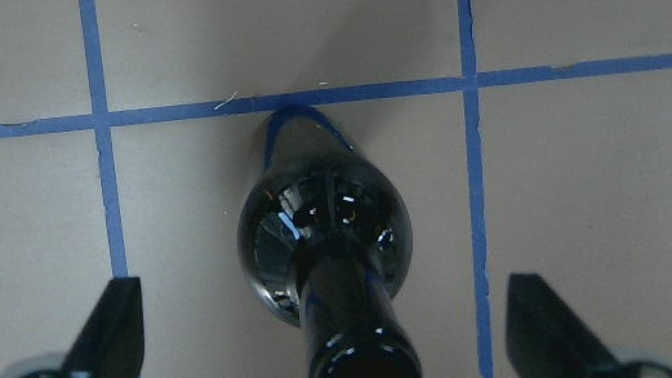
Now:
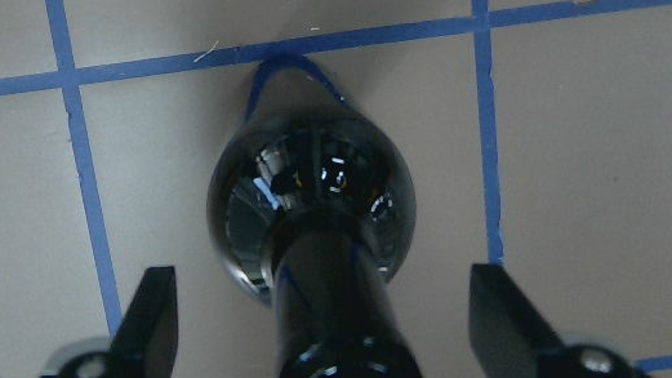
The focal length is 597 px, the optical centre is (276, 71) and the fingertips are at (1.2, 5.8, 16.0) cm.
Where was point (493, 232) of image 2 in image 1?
[479, 272]
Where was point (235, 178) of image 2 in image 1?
[262, 213]
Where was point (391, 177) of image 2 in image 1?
[392, 215]
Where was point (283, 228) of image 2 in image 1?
[304, 254]
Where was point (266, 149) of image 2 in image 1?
[288, 188]
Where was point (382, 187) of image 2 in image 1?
[385, 223]
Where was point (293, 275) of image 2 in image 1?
[315, 292]
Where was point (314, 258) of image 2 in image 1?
[332, 277]
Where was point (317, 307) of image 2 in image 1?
[336, 314]
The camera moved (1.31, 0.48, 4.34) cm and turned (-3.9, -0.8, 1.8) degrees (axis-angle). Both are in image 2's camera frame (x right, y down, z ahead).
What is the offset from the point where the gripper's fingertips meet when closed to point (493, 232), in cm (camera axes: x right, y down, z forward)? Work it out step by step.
Same point in image 1: (479, 272)
Lens distortion: small
With the camera's turn undone = (479, 272) rotated by (3.9, 0.8, -1.8) degrees = (490, 222)
Parallax in y = 222 - 232 = -10 px
Pixels from centre = 222 - 71 = 151 px
Depth = (focal length * move down - pixels from centre * move ahead) / parallax = (597 * 0.48 - 151 * 4.34) / (-10) = (286.56 - 655.34) / (-10) = -368.78 / (-10) = 36.9 cm
Right of the camera = (x - centre x) * depth / focal length = (493 - 276) * 36.9 / 597 = 13.4 cm
Down from the camera = (y - centre y) * depth / focal length = (232 - 71) * 36.9 / 597 = 10.0 cm
From the fingertips = (right, down, depth) - fingertips = (13.4, 10.0, 36.9) - (1.2, 5.8, 16.0) = (12.2, 4.2, 20.9) cm
Would closing now pinch that exact spot? no
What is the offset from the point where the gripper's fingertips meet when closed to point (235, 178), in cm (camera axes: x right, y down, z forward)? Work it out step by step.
Same point in image 1: (262, 213)
Lens distortion: small
With the camera's turn undone = (262, 213) rotated by (3.9, 0.8, -1.8) degrees = (274, 171)
Parallax in x = 274 - 235 = 39 px
Pixels from centre = 274 - 276 = -2 px
Depth = (focal length * move right - pixels from centre * move ahead) / parallax = (597 * 1.31 - (-2) * 4.34) / 39 = (782.07 - (-8.68)) / 39 = 790.75 / 39 = 20.3 cm
Right of the camera = (x - centre x) * depth / focal length = (235 - 276) * 20.3 / 597 = -1.4 cm
Down from the camera = (y - centre y) * depth / focal length = (178 - 71) * 20.3 / 597 = 3.6 cm
From the fingertips = (right, down, depth) - fingertips = (-1.4, 3.6, 20.3) - (1.2, 5.8, 16.0) = (-2.6, -2.2, 4.3) cm
Would closing now pinch that exact spot? no
